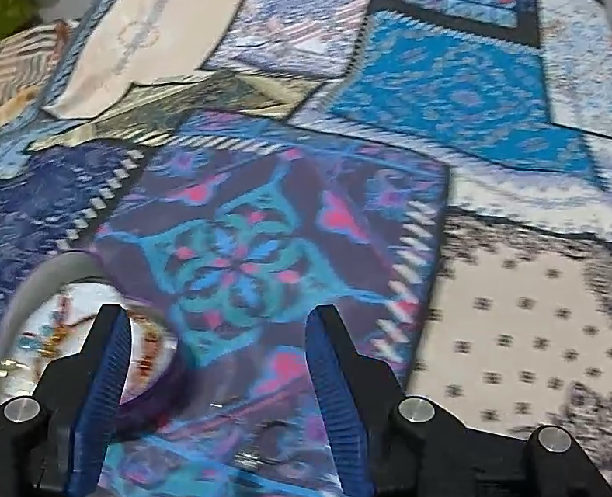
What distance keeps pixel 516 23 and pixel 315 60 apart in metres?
0.273

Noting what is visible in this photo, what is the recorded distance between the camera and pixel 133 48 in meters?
0.533

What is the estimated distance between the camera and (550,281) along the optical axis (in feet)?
0.773

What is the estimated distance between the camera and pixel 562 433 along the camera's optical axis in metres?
0.075

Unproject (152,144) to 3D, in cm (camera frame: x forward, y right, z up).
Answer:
(33.3, -11.2, 7.6)

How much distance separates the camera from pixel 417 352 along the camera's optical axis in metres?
0.232

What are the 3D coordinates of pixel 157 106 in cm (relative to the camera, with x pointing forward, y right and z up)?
(43.3, -14.2, 13.8)

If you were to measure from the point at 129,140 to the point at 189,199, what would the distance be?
0.296 ft

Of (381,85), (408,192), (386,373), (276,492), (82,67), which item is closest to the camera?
(386,373)

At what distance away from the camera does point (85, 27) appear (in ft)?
1.792

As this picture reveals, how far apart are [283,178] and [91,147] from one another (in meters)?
0.158

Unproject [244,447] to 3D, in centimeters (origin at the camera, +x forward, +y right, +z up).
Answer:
(21.3, -2.6, -9.5)

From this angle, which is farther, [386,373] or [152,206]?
[152,206]

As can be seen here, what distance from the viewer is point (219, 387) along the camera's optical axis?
0.229 m

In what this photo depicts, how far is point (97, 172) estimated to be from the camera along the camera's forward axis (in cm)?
32.0

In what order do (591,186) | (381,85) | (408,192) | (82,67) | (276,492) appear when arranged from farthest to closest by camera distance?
(82,67) → (381,85) → (591,186) → (408,192) → (276,492)

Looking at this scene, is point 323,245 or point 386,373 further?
point 323,245

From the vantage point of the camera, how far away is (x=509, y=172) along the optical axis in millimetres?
347

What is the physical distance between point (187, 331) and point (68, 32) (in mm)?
919

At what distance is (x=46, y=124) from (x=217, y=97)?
21.6 centimetres

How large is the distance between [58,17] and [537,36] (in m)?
1.687

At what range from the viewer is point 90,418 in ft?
0.257

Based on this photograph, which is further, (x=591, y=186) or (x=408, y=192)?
(x=591, y=186)
